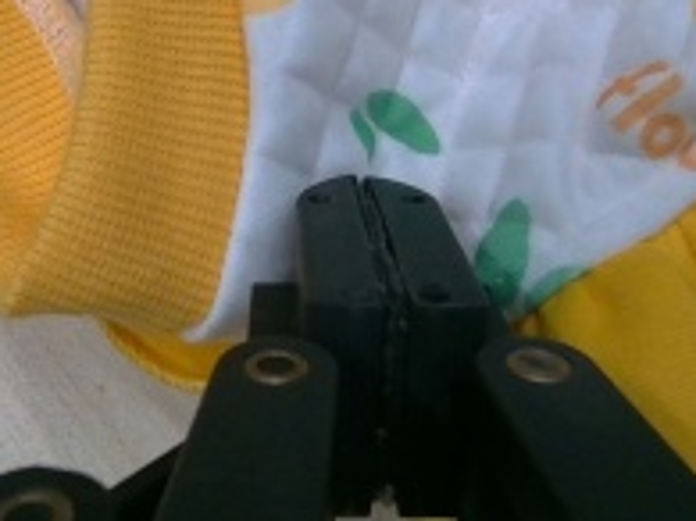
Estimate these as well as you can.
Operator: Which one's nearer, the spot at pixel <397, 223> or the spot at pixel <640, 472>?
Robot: The spot at pixel <640, 472>
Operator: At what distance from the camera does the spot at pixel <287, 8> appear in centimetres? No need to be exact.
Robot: About 9 centimeters
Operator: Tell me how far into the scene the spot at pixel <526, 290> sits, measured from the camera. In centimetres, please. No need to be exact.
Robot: About 9 centimeters
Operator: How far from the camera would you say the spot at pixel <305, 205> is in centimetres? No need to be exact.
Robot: About 9 centimeters
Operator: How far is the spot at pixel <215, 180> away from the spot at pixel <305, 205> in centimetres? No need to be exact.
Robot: About 1 centimeter
